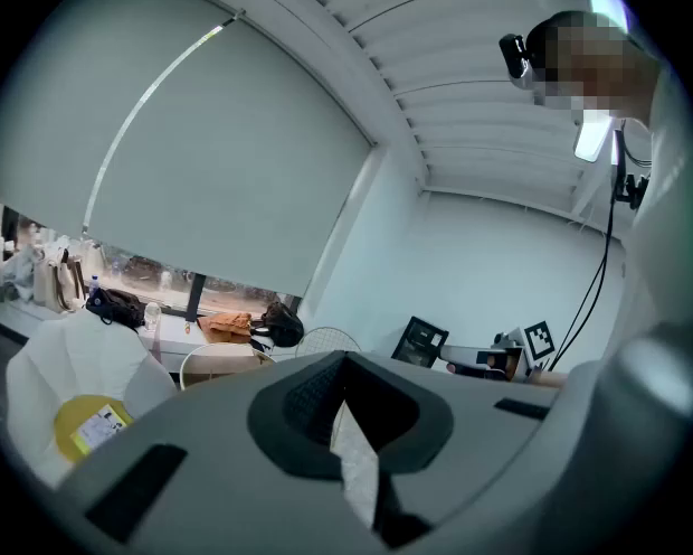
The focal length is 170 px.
[request] How far apart are the point at (285, 150) and the point at (386, 281) in real space, point to point (cm)?
[reply] 186 cm
[request] farther from camera: the point at (386, 281) or the point at (420, 363)?
[reply] The point at (386, 281)
[request] I want to know how far the point at (394, 275) is from the point at (420, 363). I need it in cm.
[reply] 118 cm
[request] Measure how much further back the point at (388, 134) is relative to the point at (300, 147). I need it in cm.
[reply] 33 cm
[request] How far away from the viewer does the point at (394, 275) sit (cm)?
[reply] 227 cm
[request] Taking depth into account, what's the distance between the point at (375, 118) and the point at (388, 134) (cm)?
[reply] 23 cm
[request] At what distance from the camera does the point at (285, 150) appear (cm)?
[reply] 101 cm
